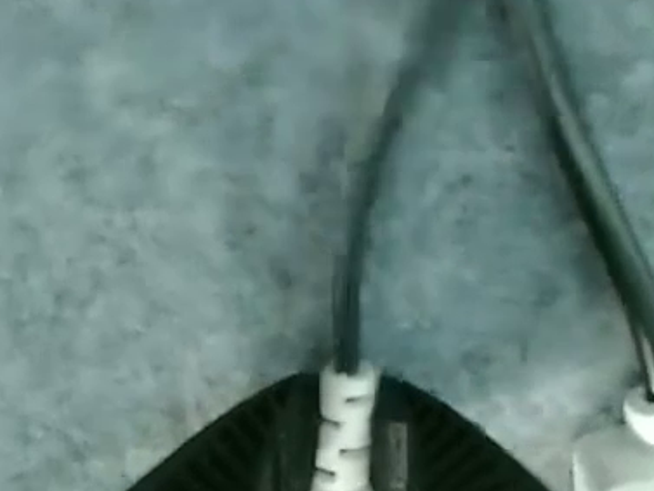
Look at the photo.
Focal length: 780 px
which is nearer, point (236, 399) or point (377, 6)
Measured from the camera, the closer of point (236, 399) and point (377, 6) is point (377, 6).
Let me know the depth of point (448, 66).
The distance from the camera to point (448, 66) is 9.6 cm.
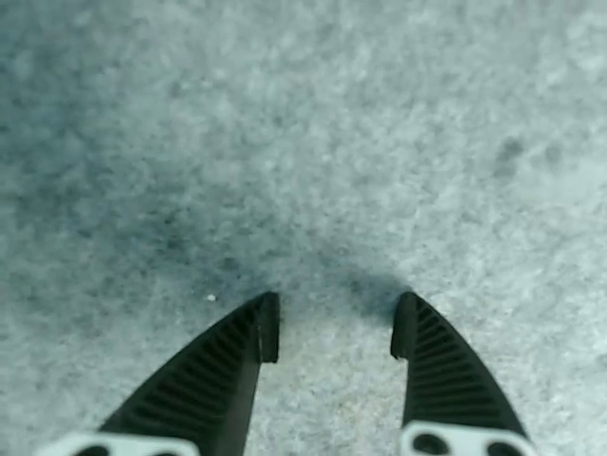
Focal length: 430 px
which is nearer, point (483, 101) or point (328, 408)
Measured from the camera, the closer of point (483, 101) and point (328, 408) is point (483, 101).
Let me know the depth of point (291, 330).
The distance from the camera to point (291, 330) is 12.3 cm.
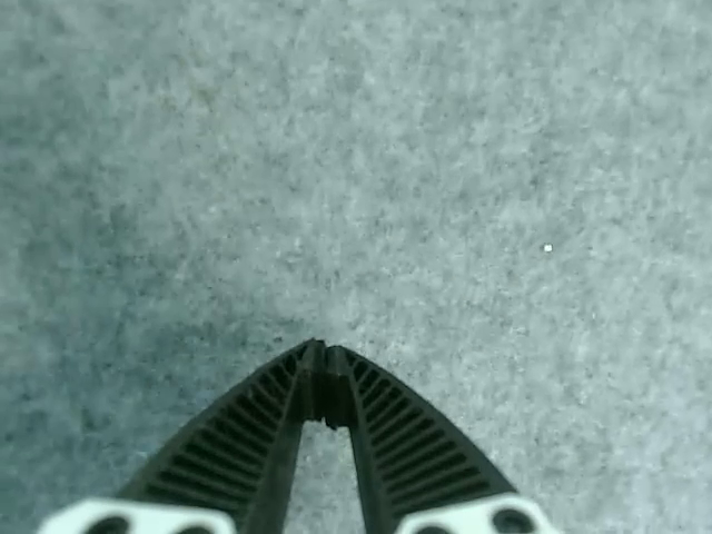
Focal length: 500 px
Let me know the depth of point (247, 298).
The distance from the camera to point (247, 298) is 13.6 cm.
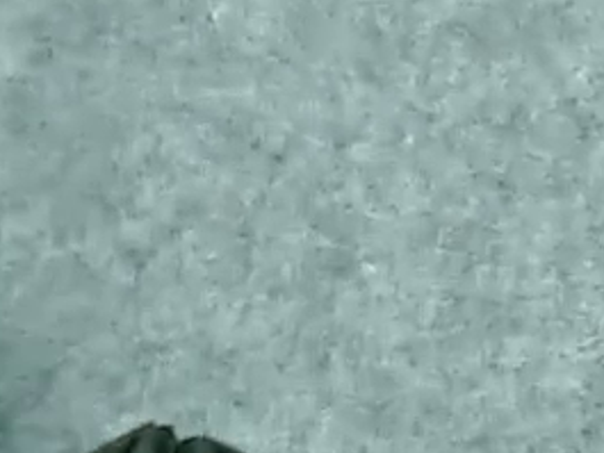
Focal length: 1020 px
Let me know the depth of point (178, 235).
The distance from the camera to point (178, 235) is 21.1 cm.
